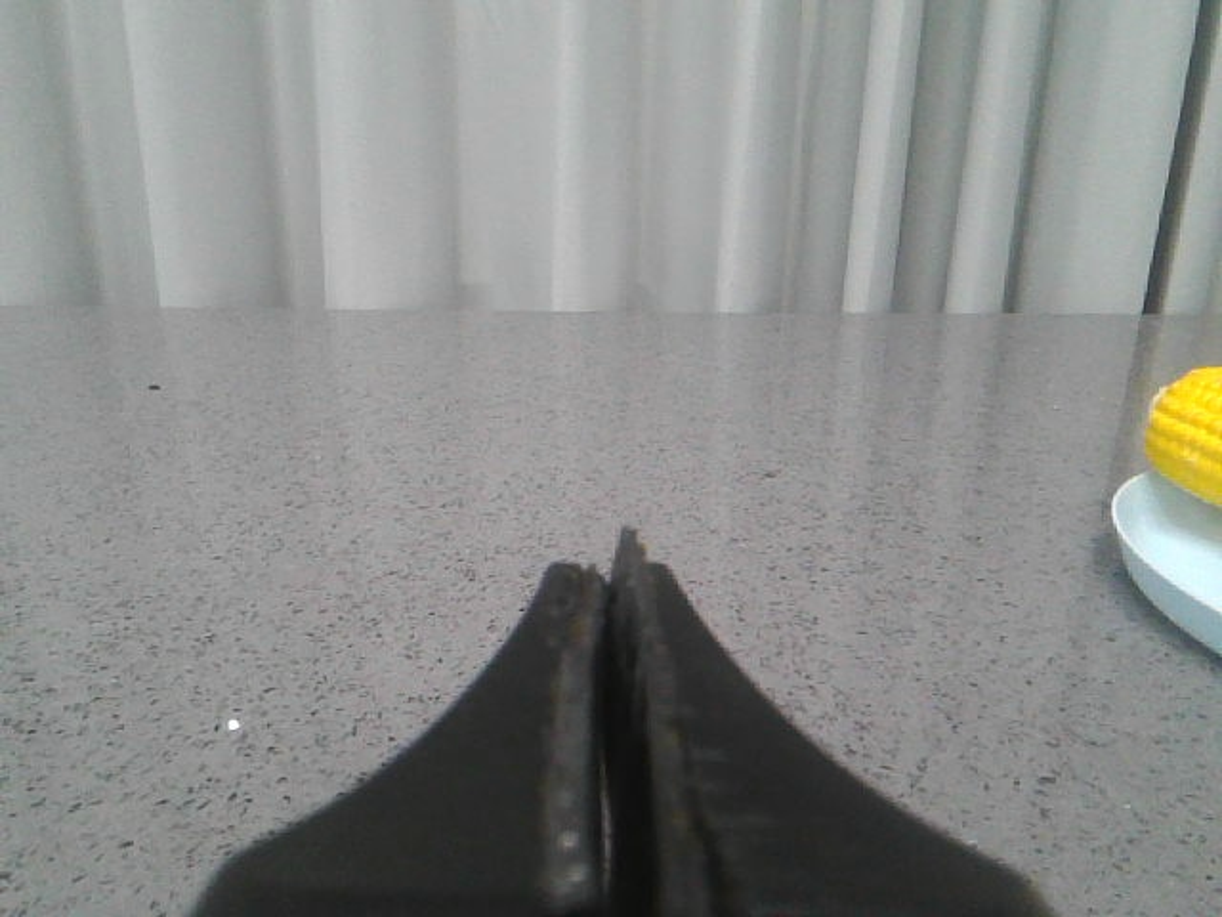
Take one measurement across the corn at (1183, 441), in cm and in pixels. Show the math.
Real size ≈ 4.5 cm
Endpoints: (1183, 377), (1183, 488)
Size in pixels = 488 − 377 = 111 px
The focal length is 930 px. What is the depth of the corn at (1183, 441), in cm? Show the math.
Distance from the camera = focal length × real size ÷ size in pixels = 930 × 4.5 ÷ 111 = 37.7 cm
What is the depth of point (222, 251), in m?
0.728
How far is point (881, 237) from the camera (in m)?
0.741
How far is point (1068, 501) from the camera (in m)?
0.401
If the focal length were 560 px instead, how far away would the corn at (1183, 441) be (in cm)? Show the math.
Distance from the camera = focal length × real size ÷ size in pixels = 560 × 4.5 ÷ 111 = 22.7 cm
